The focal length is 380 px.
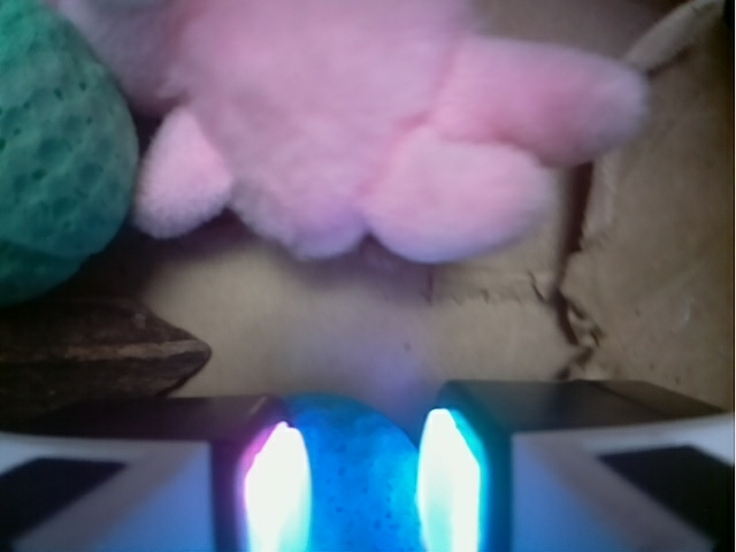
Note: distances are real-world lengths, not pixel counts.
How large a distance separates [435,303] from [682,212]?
53mm

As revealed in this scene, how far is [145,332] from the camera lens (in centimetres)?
6.1

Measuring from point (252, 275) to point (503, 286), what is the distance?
0.147 ft

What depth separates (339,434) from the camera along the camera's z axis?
0.069 metres

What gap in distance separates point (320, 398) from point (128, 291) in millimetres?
37

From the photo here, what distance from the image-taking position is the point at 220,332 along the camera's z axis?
0.063m

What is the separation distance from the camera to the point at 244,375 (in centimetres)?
6.3

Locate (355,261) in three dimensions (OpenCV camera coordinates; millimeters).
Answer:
(1, -4, 67)

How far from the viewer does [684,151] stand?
0.221 feet

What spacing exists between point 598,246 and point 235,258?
6.4 cm

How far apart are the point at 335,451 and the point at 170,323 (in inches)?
1.44

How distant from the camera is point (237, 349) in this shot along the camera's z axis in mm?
63

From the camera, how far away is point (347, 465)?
2.68 inches

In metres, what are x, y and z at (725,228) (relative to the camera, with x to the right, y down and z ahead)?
(0.078, -0.011, 0.071)

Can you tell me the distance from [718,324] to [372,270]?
75 mm

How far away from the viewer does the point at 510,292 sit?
6.9 cm

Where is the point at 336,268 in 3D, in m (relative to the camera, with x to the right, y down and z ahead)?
(-0.002, -0.002, 0.067)

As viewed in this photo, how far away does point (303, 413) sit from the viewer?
0.222 feet
